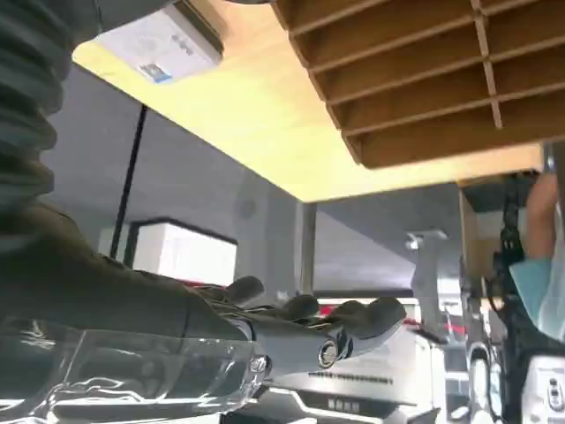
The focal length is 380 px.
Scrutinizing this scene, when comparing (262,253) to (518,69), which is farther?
(262,253)

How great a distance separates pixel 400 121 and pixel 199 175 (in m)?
2.394

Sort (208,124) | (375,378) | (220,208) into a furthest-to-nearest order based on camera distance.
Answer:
(375,378), (220,208), (208,124)

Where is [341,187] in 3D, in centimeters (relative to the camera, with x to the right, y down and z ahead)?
(10.6, -4.3, 67.7)

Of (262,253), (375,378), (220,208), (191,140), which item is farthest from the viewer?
(375,378)

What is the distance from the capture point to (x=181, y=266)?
360.4cm

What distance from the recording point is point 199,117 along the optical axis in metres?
0.492

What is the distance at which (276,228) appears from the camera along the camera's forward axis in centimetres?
153.7

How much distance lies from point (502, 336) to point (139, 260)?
3003mm

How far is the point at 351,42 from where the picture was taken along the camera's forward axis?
0.227m

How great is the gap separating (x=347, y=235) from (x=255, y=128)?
336.9 centimetres

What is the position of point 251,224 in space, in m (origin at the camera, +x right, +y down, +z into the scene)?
(-0.123, 0.052, 1.551)

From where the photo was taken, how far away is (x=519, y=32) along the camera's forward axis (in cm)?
19.7

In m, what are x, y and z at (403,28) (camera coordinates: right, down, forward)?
(0.068, -0.103, 0.209)

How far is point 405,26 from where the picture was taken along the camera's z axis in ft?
0.685

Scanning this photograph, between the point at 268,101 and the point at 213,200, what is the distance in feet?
8.554

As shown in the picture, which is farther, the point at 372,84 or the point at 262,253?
the point at 262,253

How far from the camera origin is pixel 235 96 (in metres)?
0.445

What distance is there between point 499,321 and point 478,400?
41.7 cm

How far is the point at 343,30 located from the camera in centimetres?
23.4

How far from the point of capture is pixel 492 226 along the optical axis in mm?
2861

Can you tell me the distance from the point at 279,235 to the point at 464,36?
134.5 cm

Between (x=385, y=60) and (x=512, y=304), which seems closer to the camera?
(x=385, y=60)
